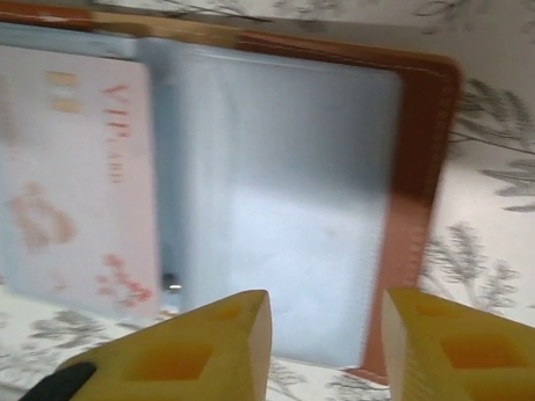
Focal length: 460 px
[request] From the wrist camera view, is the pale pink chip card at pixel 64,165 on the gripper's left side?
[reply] yes
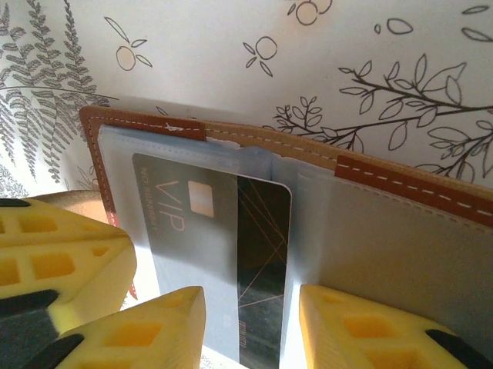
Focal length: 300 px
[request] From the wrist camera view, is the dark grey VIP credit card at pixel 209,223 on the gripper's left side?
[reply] yes
